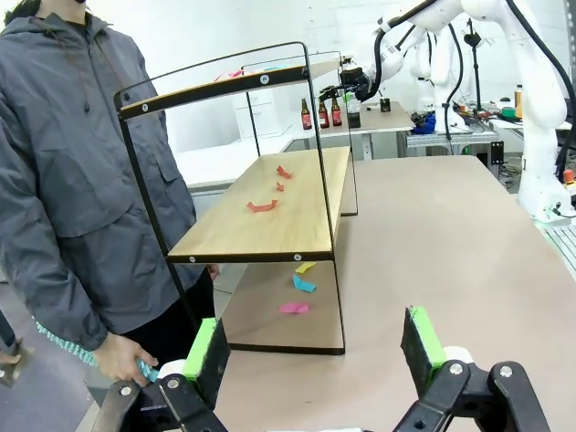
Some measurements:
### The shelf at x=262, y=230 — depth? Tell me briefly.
Looks like 0.39 m.

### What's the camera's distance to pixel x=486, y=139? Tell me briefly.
Approximately 1.62 m.

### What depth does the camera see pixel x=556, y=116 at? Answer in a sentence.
It's about 0.63 m away.

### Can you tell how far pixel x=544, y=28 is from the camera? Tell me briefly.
Estimated at 2.20 m.

